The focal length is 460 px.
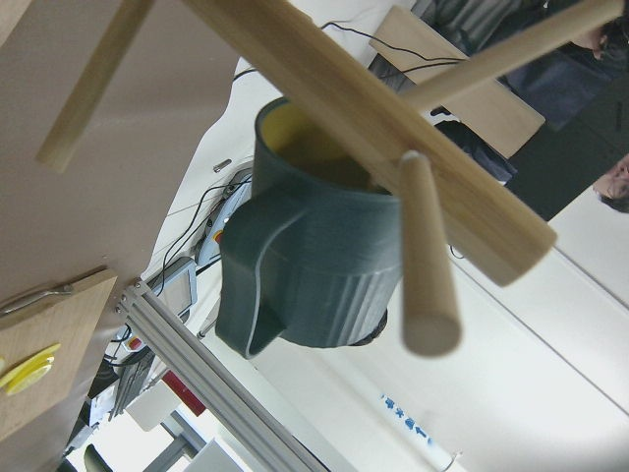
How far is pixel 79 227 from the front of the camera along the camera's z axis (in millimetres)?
479

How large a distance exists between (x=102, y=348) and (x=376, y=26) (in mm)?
846

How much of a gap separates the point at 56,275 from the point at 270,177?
0.456m

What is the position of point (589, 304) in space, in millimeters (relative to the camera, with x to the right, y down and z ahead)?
(1302, 312, 2167)

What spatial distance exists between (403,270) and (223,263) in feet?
0.277

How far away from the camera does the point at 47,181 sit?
0.393 metres

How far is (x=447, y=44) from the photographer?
100.7cm

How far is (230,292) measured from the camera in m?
0.159

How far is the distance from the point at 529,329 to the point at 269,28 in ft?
8.196

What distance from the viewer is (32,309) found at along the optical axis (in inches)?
19.82

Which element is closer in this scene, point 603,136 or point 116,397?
point 603,136

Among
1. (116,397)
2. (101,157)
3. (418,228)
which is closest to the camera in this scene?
(418,228)

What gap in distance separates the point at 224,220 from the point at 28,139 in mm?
679

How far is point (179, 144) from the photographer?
511 millimetres

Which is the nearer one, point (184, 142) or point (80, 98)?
point (80, 98)

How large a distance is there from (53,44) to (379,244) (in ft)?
0.901

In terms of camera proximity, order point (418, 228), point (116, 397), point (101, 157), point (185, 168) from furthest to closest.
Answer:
1. point (116, 397)
2. point (185, 168)
3. point (101, 157)
4. point (418, 228)

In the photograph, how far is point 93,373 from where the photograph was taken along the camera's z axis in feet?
2.776

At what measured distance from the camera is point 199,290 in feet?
4.406

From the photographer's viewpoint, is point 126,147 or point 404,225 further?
point 126,147

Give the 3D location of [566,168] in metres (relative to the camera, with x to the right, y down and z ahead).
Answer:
(0.497, -0.138, 0.902)

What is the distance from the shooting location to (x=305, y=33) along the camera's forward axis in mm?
146

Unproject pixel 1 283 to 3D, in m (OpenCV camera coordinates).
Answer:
(-0.306, 0.044, 0.444)
